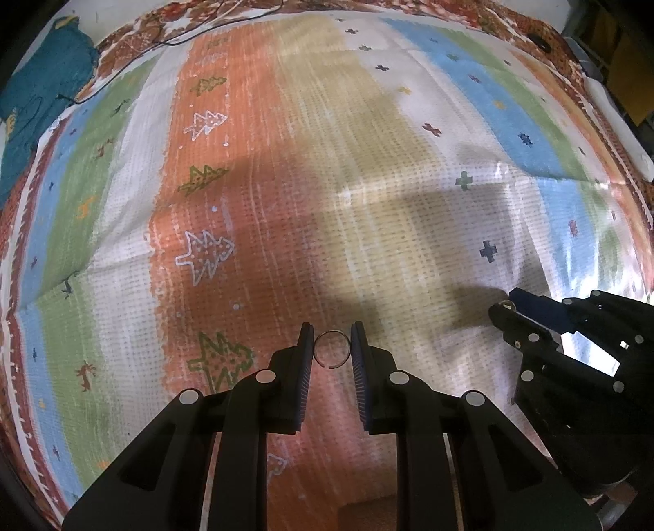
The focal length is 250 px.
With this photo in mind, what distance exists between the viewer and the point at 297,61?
20.6 cm

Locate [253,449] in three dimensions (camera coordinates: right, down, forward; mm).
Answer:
(-18, 42, 46)

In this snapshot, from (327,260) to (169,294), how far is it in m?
0.105

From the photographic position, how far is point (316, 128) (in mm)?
177

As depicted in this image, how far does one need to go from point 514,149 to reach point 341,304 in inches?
9.40

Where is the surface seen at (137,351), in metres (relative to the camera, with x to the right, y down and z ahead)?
(-0.130, 0.055, 0.124)

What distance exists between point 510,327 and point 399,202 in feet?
0.361

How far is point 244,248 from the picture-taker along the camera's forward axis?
15.0cm

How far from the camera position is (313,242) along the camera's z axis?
15.4 centimetres

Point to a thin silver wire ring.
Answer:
(332, 349)

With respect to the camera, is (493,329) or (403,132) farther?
(403,132)

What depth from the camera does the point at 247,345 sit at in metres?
0.134

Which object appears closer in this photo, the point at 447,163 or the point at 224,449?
the point at 224,449

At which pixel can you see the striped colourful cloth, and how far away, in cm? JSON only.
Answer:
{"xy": [286, 184], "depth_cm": 15.5}

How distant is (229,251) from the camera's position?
0.148 meters

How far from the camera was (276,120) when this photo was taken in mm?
179

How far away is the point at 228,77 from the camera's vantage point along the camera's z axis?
0.643 ft

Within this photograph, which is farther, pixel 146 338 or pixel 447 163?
pixel 447 163

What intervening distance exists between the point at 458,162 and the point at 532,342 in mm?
143
